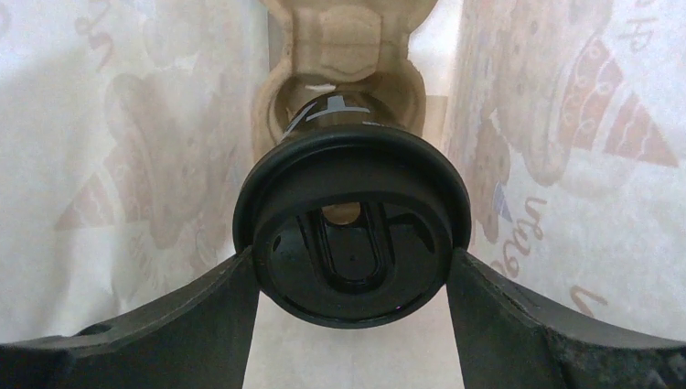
> In this picture, how far from the camera is the spot at pixel (183, 318)? (in meters)
0.081
> the spot at pixel (401, 16) vs the spot at pixel (128, 320), which is further away
spot at pixel (401, 16)
> How far away from the viewer does the spot at pixel (159, 329) sit? (in meters)
0.073
